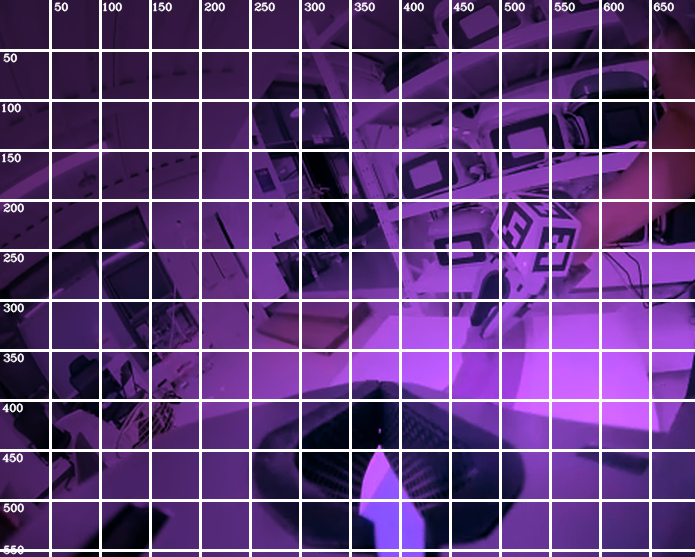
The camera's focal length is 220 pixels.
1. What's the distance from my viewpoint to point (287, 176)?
From the viewpoint of this photo, point (287, 176) is 475 cm away.
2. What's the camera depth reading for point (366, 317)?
The picture puts point (366, 317) at a depth of 238 cm.
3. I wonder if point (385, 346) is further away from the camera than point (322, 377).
no
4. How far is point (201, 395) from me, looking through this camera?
The distance from the camera to point (201, 395) comes out to 227 cm.
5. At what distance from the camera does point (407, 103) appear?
Along the camera's viewing axis, point (407, 103) is 74 cm out.
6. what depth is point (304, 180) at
Relative to the camera, point (304, 180) sits at a depth of 501 cm.
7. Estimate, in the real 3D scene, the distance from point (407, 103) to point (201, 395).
The direct distance between point (407, 103) and point (201, 395) works out to 319 cm.
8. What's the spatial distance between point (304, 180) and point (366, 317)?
The actual distance between point (304, 180) and point (366, 317) is close to 395 cm.
